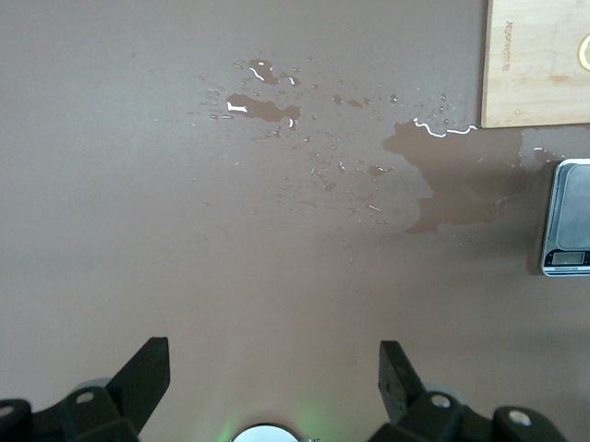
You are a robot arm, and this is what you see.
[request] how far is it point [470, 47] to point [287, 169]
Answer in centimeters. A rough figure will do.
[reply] 34
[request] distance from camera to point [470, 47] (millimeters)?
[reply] 554
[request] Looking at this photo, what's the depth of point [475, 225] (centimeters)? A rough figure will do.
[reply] 62
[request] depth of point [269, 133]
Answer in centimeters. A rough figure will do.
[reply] 58
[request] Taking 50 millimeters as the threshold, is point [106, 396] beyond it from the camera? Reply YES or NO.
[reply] YES
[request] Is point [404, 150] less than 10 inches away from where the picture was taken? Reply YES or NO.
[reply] NO
